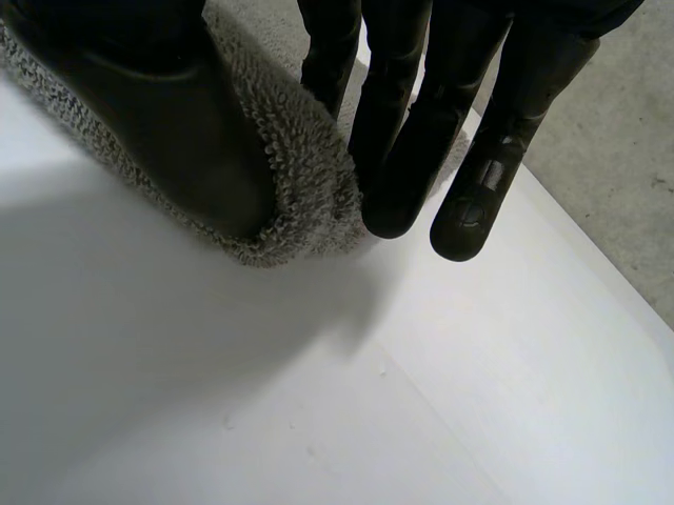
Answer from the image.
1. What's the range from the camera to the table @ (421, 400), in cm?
about 15.2 cm
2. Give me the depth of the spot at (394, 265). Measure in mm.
about 192 mm
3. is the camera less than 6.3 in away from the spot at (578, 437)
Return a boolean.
false
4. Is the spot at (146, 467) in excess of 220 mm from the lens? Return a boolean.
false
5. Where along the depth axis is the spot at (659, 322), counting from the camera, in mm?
about 546 mm
